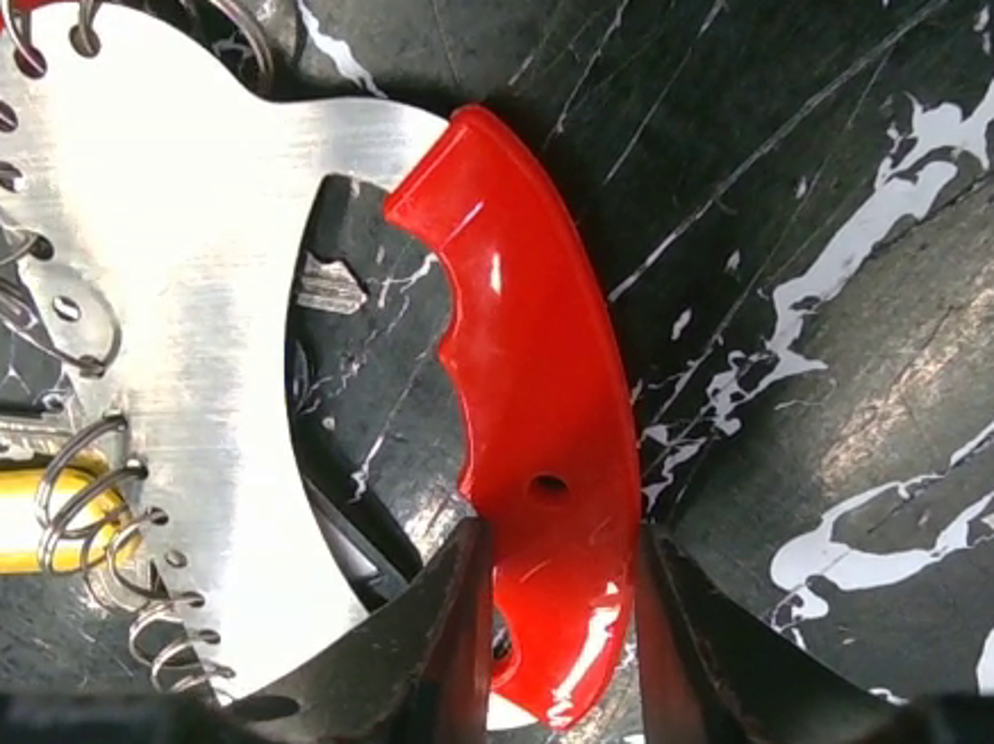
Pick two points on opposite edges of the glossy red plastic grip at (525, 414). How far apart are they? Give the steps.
Physical span ≈ 2.6 cm
Opposite edges: (465, 429), (626, 391)
Span in pixels = √((626 - 465)² + (429 - 391)²) = 165 px
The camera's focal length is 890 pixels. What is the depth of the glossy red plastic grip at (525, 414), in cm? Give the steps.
Distance = focal length · physical span / span in pixels = 890 · 2.6 / 165 = 14.0 cm
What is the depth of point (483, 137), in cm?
11.4
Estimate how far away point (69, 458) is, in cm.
15.3
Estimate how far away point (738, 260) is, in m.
0.125
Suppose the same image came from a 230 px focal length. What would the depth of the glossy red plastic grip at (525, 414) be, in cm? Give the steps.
Distance = focal length · physical span / span in pixels = 230 · 2.6 / 165 = 3.6 cm
